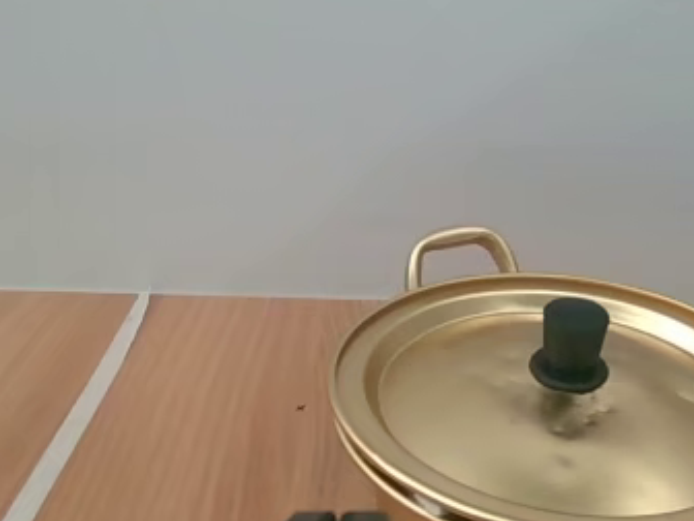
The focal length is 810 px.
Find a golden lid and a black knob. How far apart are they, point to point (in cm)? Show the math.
Golden lid: at (692, 437), depth ≈ 26.5 cm
Black knob: at (564, 364), depth ≈ 27.7 cm
Difference across the image ≈ 4.7 cm
Depth difference = 27.7 - 26.5 = 1.2 cm
Straight-line distance = √(difference across the image² + depth difference²) = √(4.7² + 1.2²) = 4.9 cm
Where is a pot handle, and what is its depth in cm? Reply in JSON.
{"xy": [455, 236], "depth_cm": 36.0}
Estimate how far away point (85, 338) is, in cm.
44.3
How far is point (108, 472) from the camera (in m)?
0.348
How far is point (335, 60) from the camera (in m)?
0.421
